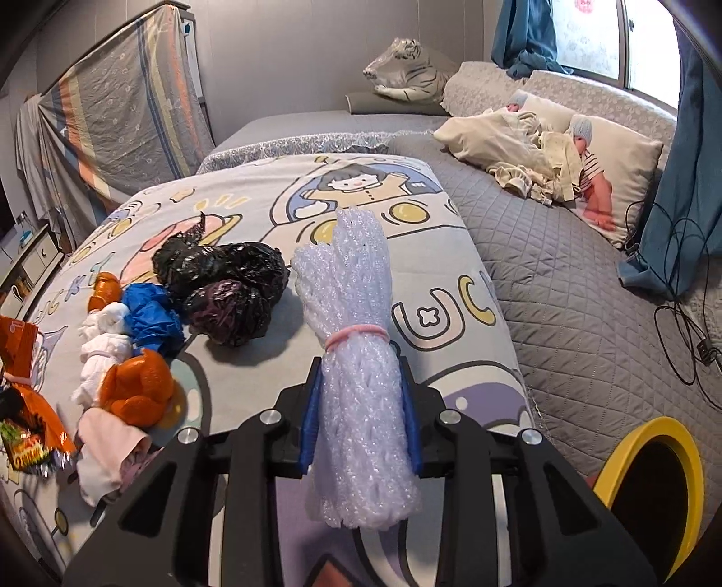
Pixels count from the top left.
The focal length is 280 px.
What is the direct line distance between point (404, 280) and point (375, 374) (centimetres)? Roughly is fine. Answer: It comes to 14 cm.
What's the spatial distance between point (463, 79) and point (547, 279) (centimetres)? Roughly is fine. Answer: Estimated: 178 cm.
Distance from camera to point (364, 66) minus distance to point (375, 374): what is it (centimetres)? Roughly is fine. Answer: Roughly 148 cm farther from the camera.
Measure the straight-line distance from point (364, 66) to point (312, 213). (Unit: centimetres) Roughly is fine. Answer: Around 206 cm.
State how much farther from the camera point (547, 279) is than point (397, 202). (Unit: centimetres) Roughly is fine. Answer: Around 10 cm, I think.
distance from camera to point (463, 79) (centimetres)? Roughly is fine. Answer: I'd estimate 139 cm.
